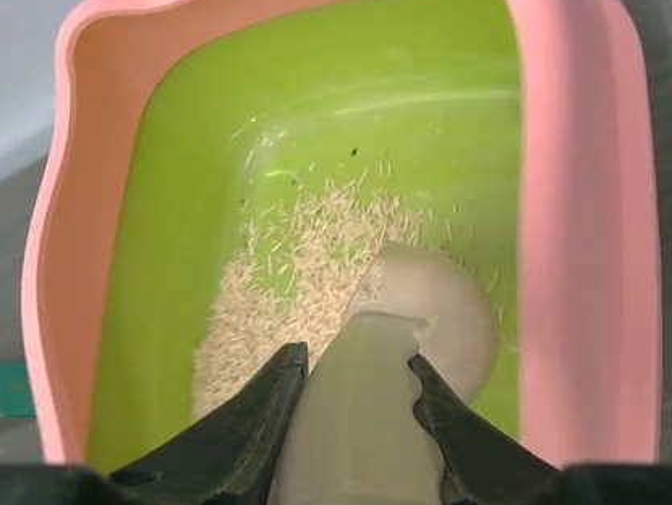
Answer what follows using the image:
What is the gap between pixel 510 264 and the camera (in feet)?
1.09

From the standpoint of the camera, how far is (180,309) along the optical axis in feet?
1.30

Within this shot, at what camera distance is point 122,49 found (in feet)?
1.05

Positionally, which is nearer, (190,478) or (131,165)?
(190,478)

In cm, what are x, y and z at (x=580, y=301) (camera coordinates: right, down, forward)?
(7.9, 1.6, 20.1)

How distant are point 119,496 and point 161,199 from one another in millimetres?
359

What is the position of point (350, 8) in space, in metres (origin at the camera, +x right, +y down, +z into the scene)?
(0.008, -0.122, 0.325)

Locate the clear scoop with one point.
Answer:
(402, 326)

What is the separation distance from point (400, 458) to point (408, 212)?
0.28m

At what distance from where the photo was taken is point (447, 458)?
0.273 ft

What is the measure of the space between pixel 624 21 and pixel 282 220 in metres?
0.22

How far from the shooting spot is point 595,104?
22.8 cm

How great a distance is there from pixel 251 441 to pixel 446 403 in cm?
3.5

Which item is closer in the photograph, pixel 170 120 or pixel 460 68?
pixel 460 68

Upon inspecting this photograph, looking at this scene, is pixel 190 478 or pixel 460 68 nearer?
pixel 190 478

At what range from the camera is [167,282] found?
1.282 ft

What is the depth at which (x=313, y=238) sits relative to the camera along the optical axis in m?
0.39

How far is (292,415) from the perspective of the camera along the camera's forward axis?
110mm
